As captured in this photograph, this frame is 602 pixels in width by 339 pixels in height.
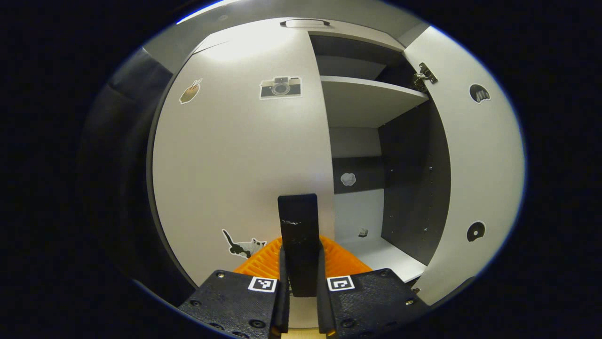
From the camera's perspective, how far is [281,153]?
143mm

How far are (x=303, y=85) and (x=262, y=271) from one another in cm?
20.5

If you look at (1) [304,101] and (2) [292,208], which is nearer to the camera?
(2) [292,208]

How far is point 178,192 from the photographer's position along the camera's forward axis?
13.8 centimetres

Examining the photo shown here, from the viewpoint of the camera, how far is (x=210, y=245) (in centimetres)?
13.9

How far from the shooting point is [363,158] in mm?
485

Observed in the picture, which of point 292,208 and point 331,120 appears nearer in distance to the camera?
point 292,208

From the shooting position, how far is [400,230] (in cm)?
35.3

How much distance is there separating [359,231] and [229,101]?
57.4cm

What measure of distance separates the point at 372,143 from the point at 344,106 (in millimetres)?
249

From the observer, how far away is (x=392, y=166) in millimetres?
411

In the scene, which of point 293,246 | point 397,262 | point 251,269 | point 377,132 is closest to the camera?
point 251,269

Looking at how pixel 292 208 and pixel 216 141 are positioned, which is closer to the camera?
pixel 292 208

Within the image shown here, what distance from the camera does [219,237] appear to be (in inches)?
5.48

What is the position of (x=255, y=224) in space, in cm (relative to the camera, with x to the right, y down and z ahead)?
(-4.6, 6.1, 14.0)

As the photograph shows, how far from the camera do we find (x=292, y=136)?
0.14 meters

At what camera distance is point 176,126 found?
5.54 inches

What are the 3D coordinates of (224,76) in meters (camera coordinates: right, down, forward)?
(-0.104, -0.145, 0.145)

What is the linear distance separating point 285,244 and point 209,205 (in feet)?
0.31

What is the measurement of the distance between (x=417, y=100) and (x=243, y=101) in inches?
12.79

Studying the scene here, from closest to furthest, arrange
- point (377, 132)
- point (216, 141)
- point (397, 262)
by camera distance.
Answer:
1. point (216, 141)
2. point (397, 262)
3. point (377, 132)

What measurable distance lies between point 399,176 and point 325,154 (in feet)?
1.16

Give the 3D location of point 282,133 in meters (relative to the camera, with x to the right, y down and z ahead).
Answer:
(-0.019, -0.044, 0.144)
